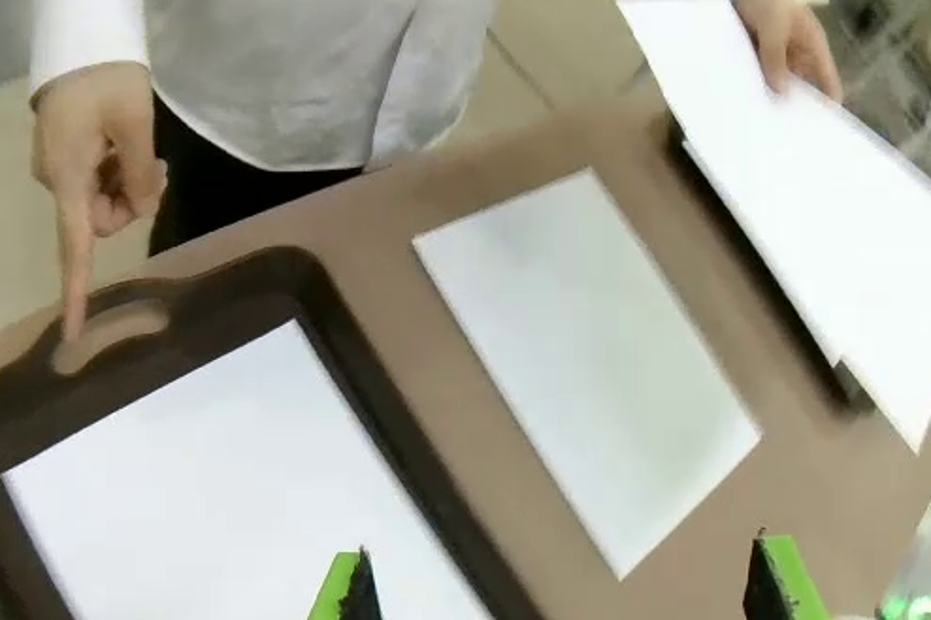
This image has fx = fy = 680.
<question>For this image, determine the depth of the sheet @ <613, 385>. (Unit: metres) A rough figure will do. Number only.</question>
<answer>0.54</answer>
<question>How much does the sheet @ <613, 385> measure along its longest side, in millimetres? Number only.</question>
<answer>297</answer>
